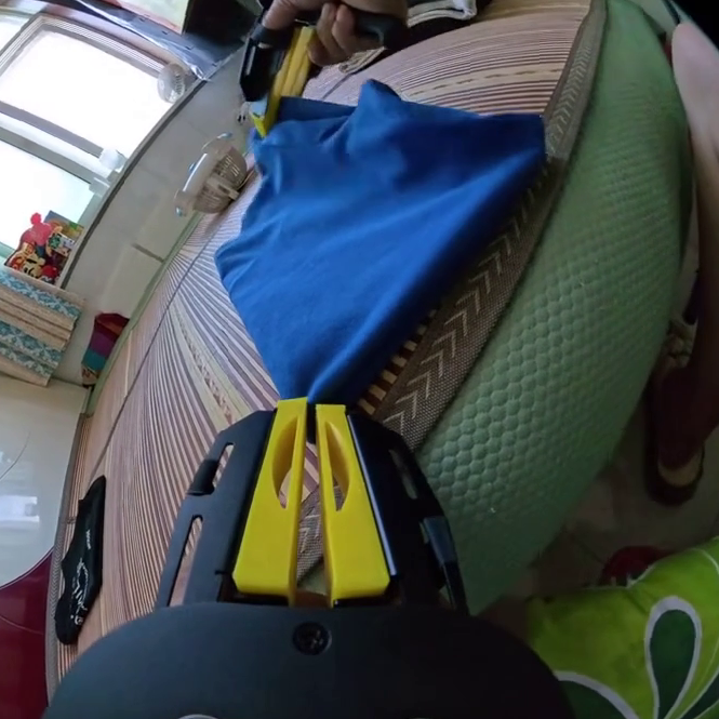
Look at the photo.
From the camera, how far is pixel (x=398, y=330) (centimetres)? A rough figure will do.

It's 27 centimetres away.

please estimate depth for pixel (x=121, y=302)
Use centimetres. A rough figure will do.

That's 250 centimetres.

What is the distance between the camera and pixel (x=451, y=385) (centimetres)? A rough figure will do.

25 centimetres, roughly.

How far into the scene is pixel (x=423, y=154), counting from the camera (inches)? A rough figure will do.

12 inches.

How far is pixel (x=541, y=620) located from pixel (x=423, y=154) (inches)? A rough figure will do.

It's about 20 inches.

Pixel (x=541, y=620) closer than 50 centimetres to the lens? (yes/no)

Yes

